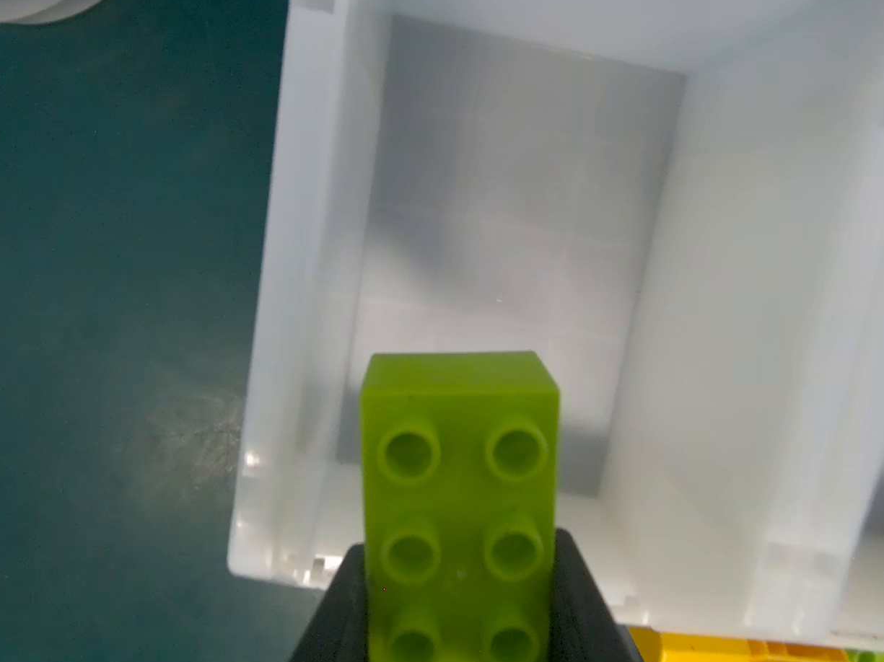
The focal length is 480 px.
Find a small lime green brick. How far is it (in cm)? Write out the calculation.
Position in the image: (458, 415)
Endpoints: (364, 512), (553, 512)
Apparent span = 553 - 364 = 189 px
True span ~ 3.0 cm
Distance from the camera = focal length * true span / apparent span = 480 * 3.0 / 189 = 7.6 cm
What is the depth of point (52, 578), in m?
0.18
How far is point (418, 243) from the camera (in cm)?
16.4
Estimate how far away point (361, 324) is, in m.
0.17
